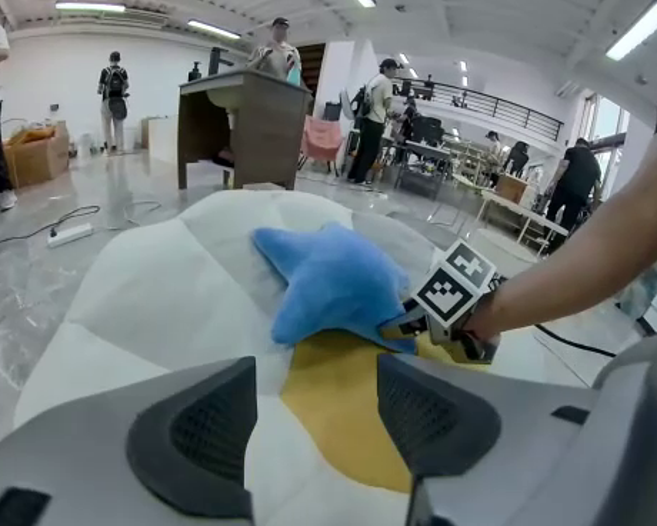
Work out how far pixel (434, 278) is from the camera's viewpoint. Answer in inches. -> About 10.2 in.
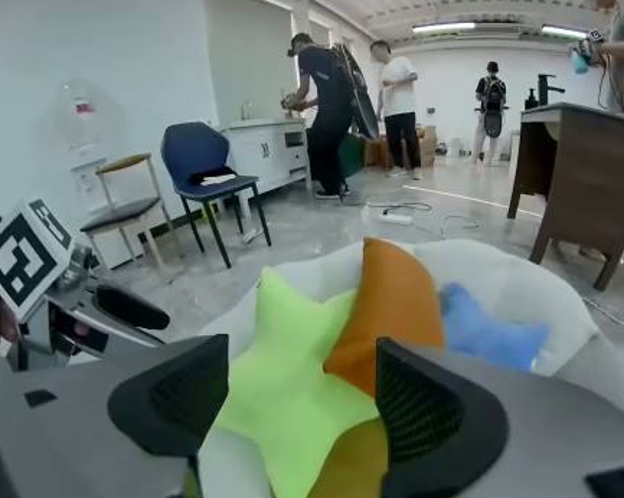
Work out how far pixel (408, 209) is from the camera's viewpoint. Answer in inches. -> About 62.5 in.
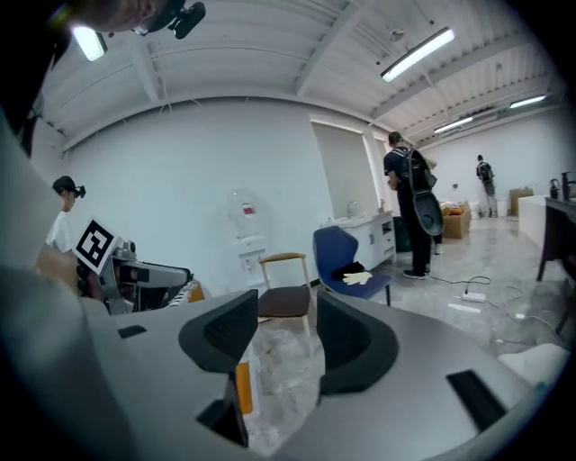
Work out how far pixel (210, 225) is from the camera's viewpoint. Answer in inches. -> About 49.9 in.
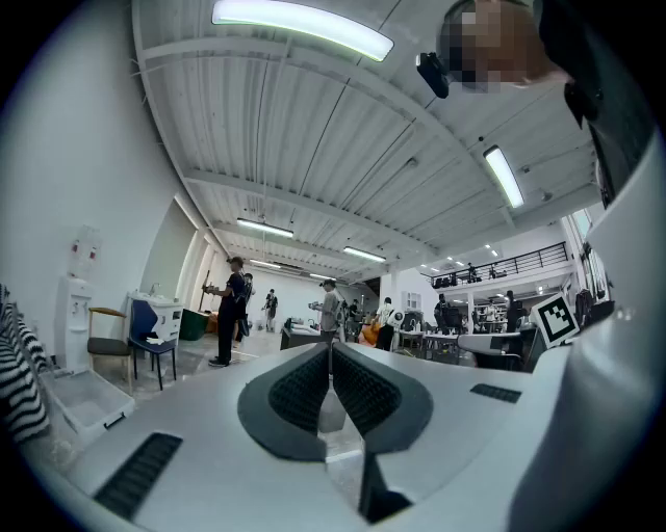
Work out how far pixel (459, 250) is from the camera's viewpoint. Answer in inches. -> About 119.2 in.
